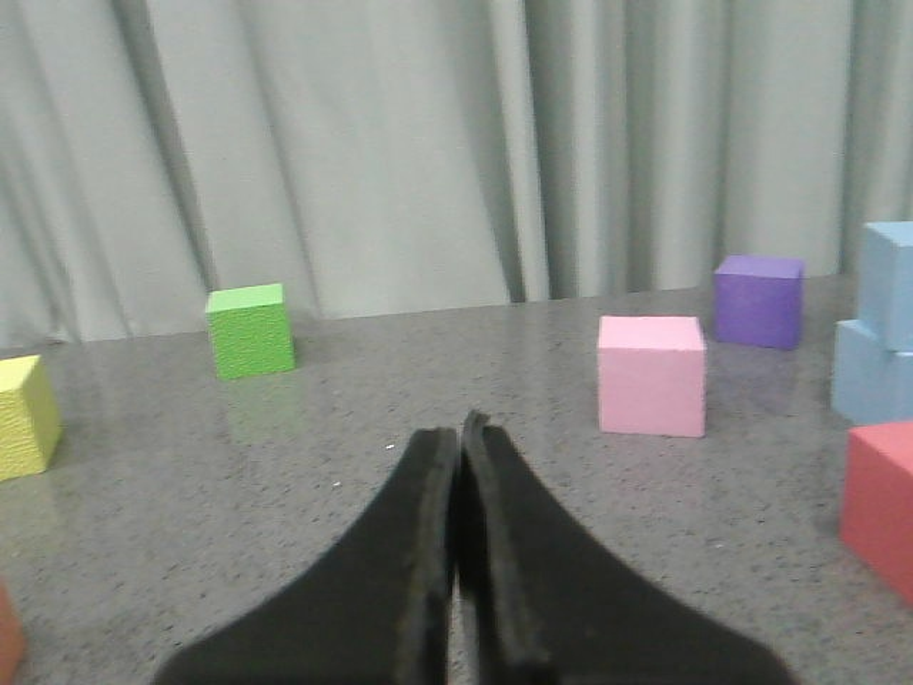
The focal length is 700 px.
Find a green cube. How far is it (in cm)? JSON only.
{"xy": [248, 320], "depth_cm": 56.6}
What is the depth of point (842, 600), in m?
0.30
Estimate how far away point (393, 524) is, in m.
0.08
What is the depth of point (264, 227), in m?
0.67
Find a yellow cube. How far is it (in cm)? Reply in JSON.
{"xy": [30, 417], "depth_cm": 44.5}
